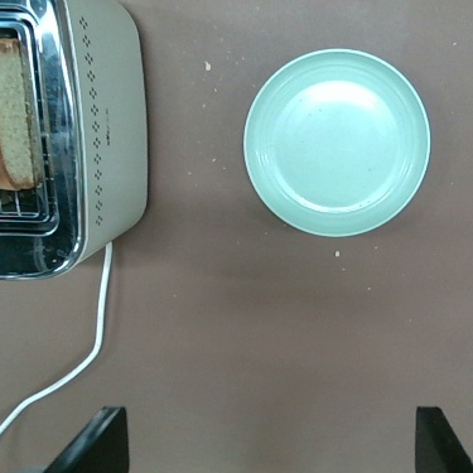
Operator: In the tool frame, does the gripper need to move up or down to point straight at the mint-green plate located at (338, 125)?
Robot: up
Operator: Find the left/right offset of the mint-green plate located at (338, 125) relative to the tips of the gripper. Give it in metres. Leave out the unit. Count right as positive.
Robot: +0.047
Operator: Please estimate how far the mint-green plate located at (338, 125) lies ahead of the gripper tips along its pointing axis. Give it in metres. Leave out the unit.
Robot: 0.386
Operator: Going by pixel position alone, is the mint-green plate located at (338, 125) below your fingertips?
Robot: no
